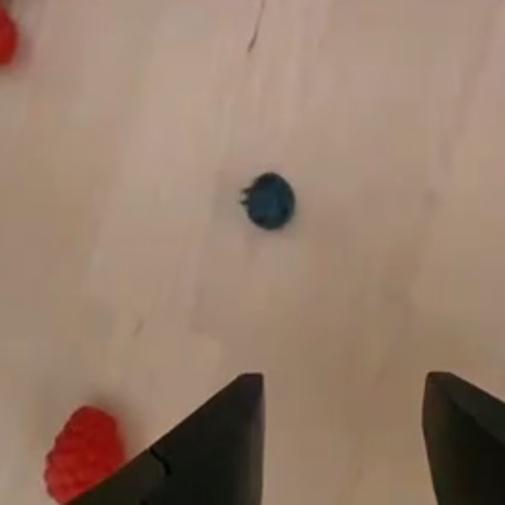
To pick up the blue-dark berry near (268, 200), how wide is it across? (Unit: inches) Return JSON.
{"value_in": 0.6}
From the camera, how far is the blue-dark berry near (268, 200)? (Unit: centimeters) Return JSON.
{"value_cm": 17.4}
